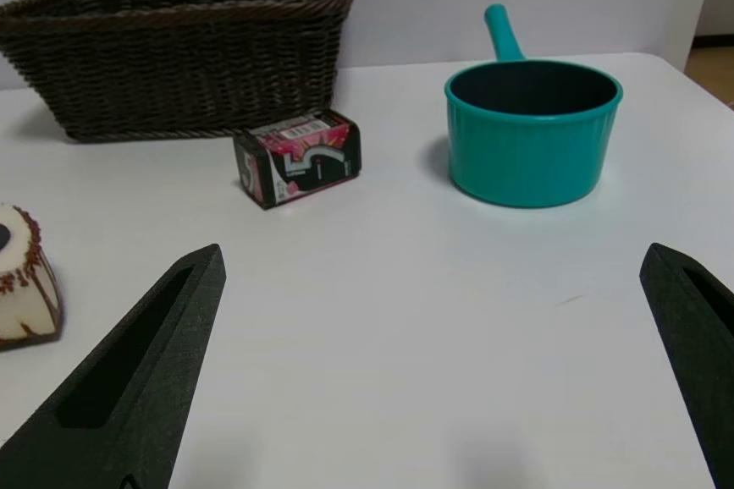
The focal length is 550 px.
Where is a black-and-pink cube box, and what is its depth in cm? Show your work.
Pixel: (298, 156)
Edge pixels: (240, 175), (359, 139)
Size in the image = √((359 - 240)² + (175 - 139)²) = 124 px
Actual size ≈ 8.4 cm
Distance from the camera = focal length × actual size / size in the image = 550 × 8.4 / 124 = 37.3 cm
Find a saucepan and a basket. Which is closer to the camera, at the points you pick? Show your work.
Saucepan: pixel (538, 128), depth ≈ 32.6 cm
Basket: pixel (196, 56), depth ≈ 43.0 cm
Depths: 32.6 < 43.0
Answer: saucepan
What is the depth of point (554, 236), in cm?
34.0
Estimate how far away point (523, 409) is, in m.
0.238
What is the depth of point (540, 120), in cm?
32.3
